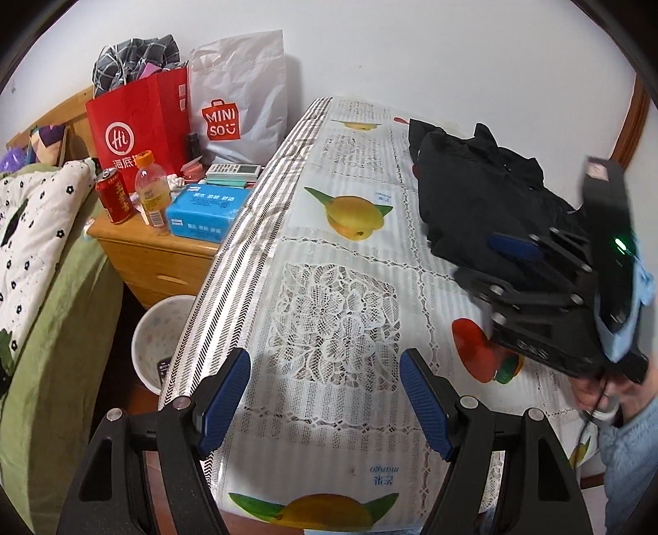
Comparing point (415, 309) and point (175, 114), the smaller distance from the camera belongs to point (415, 309).
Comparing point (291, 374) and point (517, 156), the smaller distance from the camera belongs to point (291, 374).
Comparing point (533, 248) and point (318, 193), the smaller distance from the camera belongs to point (533, 248).
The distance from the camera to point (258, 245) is 7.2 inches.
